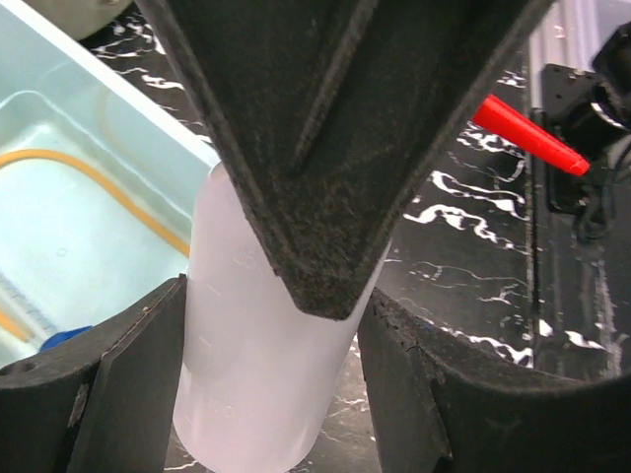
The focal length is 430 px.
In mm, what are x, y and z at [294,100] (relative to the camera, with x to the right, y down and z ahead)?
(-4, -22, 70)

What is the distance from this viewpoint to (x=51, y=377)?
6.4 cm

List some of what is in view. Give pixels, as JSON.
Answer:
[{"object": "small blue cap", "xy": [63, 337]}, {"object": "clear wash bottle", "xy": [252, 394]}]

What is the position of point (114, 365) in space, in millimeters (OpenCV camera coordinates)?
(-39, 25, 80)

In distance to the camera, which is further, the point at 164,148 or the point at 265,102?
the point at 164,148

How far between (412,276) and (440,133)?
0.352 meters

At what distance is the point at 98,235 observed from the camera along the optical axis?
1.215 ft

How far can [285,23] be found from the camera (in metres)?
0.065

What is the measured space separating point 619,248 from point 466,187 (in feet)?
0.548

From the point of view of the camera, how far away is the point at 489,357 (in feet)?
0.290

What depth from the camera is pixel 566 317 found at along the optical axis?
1.392ft

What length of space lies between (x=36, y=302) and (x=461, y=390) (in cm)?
37.5

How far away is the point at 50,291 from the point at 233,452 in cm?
29.2

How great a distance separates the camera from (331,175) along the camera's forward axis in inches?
3.00

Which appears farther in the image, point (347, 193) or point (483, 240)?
point (483, 240)

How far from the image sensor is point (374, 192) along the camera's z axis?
7.8cm

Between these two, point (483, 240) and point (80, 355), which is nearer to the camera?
point (80, 355)

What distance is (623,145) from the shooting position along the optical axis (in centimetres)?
50.4
